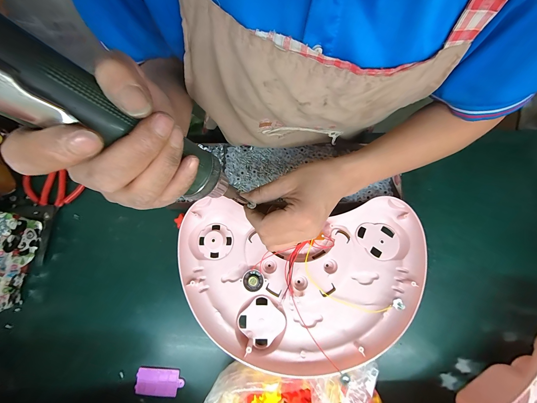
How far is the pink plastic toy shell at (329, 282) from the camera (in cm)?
33.9
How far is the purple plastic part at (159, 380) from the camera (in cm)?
33.9
